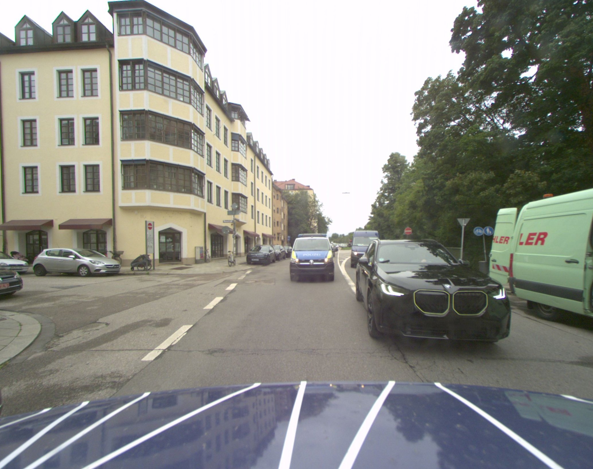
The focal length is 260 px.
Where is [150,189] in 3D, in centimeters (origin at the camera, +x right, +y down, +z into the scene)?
(-941, -288, 1755)

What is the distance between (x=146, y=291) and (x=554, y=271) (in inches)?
463

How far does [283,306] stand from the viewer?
698cm

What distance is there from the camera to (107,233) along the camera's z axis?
2237 cm

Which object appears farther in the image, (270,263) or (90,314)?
(270,263)

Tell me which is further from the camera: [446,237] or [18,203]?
[446,237]

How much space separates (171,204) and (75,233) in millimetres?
6797

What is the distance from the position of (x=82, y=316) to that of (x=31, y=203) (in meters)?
18.1

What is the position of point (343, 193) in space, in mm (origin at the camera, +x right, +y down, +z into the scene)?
(8035, -6719, 43578)

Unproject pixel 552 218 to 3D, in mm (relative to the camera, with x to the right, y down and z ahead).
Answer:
(5146, -316, 5099)

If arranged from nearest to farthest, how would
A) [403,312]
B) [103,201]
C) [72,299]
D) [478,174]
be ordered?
[403,312], [72,299], [478,174], [103,201]

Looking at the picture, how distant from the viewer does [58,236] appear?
724 inches

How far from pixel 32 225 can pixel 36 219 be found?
0.94m

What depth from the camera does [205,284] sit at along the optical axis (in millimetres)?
11528

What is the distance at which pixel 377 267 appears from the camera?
16.9 ft

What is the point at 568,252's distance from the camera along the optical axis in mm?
4588

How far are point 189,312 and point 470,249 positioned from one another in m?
25.2

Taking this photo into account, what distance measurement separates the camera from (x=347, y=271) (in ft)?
50.2

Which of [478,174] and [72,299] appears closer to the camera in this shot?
[72,299]

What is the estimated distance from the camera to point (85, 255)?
14.9 meters

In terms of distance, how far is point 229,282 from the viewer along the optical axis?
39.9 feet

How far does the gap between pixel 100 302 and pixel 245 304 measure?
460 cm

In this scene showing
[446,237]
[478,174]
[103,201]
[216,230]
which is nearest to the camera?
[478,174]
